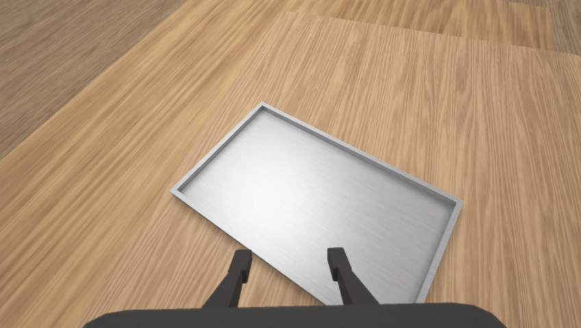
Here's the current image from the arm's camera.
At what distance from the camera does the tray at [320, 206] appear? 10.6 inches.
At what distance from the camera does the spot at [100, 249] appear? 10.1 inches.
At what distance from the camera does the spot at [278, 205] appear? 10.7 inches.
